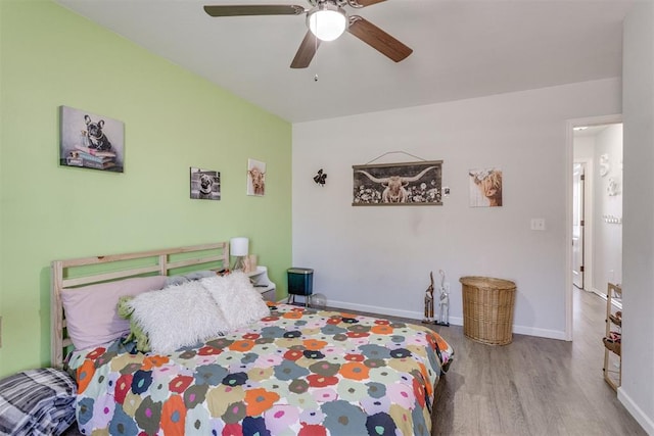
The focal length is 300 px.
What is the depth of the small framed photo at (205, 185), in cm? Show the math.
Edge pixels: (205, 169), (205, 199)
True span ~ 30.3 cm
Apparent span = 199 - 169 = 30 px
Depth = focal length * true span / apparent span = 300 * 30.3 / 30 = 303.0 cm
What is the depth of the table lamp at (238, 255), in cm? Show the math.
Edge pixels: (240, 236), (240, 269)
True span ~ 34.5 cm
Apparent span = 269 - 236 = 33 px
Depth = focal length * true span / apparent span = 300 * 34.5 / 33 = 313.6 cm
